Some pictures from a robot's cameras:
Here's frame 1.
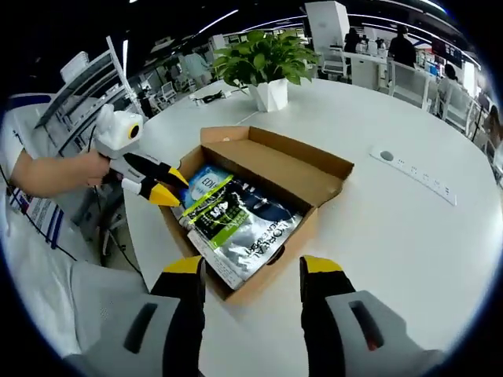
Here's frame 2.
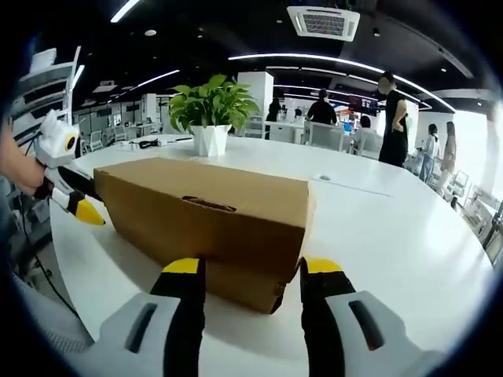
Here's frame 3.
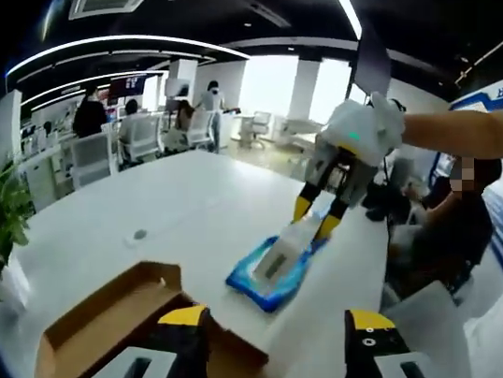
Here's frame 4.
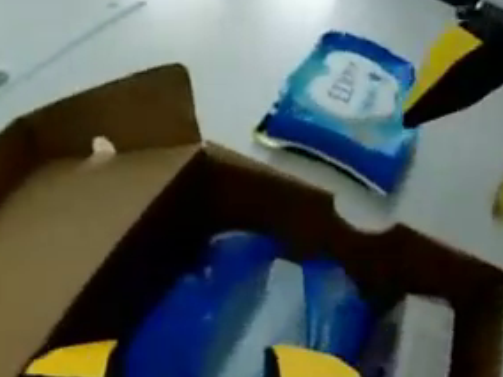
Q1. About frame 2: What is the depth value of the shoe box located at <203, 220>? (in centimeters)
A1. 9.8 cm

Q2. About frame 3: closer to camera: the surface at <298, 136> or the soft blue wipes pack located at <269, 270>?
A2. the soft blue wipes pack located at <269, 270>

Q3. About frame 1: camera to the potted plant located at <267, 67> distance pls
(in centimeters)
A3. 44.3 cm

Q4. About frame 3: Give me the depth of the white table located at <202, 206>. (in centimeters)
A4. 63.5 cm

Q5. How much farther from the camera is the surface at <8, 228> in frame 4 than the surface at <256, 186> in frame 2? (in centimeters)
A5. 4.6 cm

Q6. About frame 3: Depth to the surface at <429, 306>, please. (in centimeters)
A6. 18.1 cm

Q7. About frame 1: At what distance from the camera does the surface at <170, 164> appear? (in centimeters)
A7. 53.3 cm

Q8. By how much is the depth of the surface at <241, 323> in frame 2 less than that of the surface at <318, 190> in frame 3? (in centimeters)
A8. 13.1 cm

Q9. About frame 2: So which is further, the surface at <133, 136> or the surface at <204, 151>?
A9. the surface at <133, 136>

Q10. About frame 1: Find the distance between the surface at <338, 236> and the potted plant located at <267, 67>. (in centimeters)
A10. 52.8 cm

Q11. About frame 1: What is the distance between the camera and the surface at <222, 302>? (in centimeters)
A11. 21.4 cm

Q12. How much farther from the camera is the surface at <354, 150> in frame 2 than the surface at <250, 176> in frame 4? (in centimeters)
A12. 210.1 cm

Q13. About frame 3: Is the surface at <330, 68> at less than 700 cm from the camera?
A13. yes

